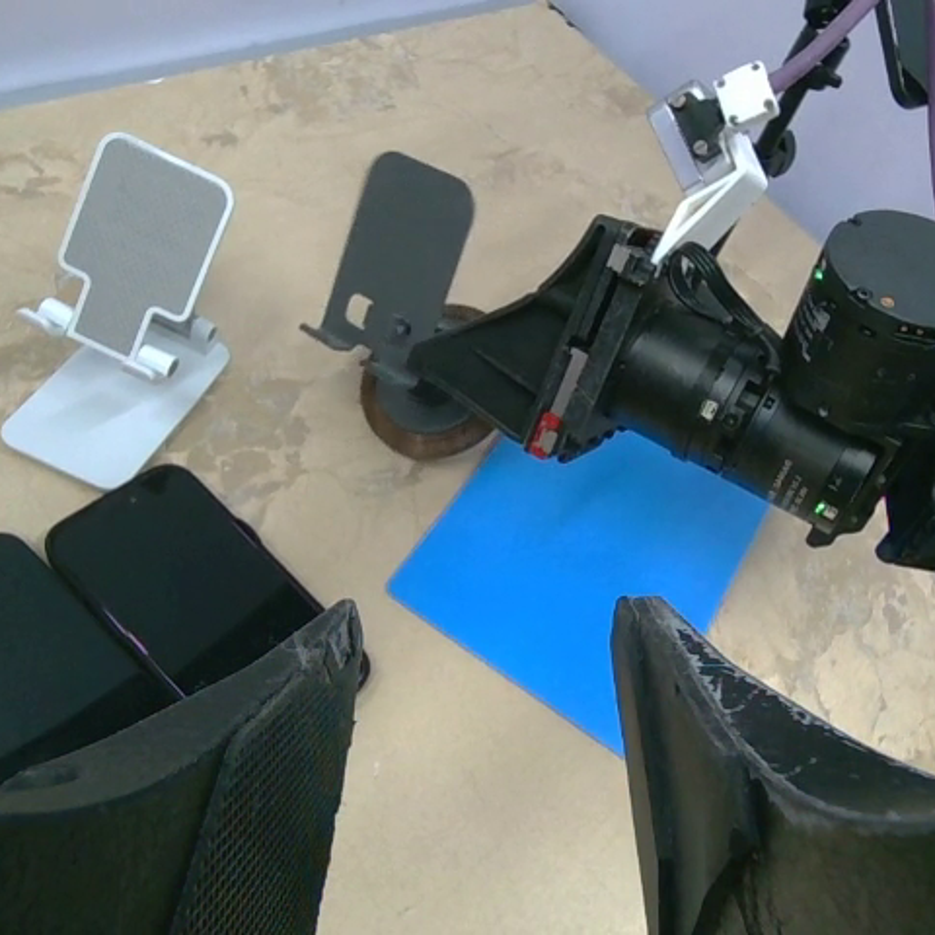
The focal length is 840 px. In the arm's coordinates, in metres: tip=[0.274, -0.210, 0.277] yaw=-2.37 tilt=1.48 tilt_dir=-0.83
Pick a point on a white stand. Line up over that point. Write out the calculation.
White stand: at (119, 312)
Going straight down, the gripper lands at: (336, 891)
Offset right in the image ≈ -0.140 m
Offset up in the image ≈ 0.222 m
Image right, in the arm's axes = (cos(yaw), sin(yaw)) = (cos(-2.37), sin(-2.37)) = (-0.717, -0.697)
Image up, in the arm's axes = (-sin(yaw), cos(yaw)) = (0.697, -0.717)
Move = offset right × image right + offset up × image up = -0.140 × (-0.717, -0.697) + 0.222 × (0.697, -0.717) = (0.255, -0.062) m
Goal = tip + move = (0.274, -0.210) + (0.255, -0.062) = (0.529, -0.272) m
Distance to move = √(0.255² + (-0.062)²) = 0.262 m
Lined up before moving (within 0.02 m)? 0.262 ≥ 0.02, so no
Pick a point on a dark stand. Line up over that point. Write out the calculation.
Dark stand: at (402, 234)
Going straight down, the gripper lands at: (336, 891)
Offset right in the image ≈ -0.022 m (measured parallel to the ground, though from here the point appears right of the landing spot)
Offset up in the image ≈ 0.254 m
Image right, in the arm's axes = (cos(yaw), sin(yaw)) = (cos(-2.37), sin(-2.37)) = (-0.717, -0.697)
Image up, in the arm's axes = (-sin(yaw), cos(yaw)) = (0.697, -0.717)
Move = offset right × image right + offset up × image up = -0.022 × (-0.717, -0.697) + 0.254 × (0.697, -0.717) = (0.193, -0.167) m
Goal = tip + move = (0.274, -0.210) + (0.193, -0.167) = (0.467, -0.377) m
Distance to move = √(0.193² + (-0.167)²) = 0.255 m
Lined up before moving (within 0.02 m)? 0.255 ≥ 0.02, so no
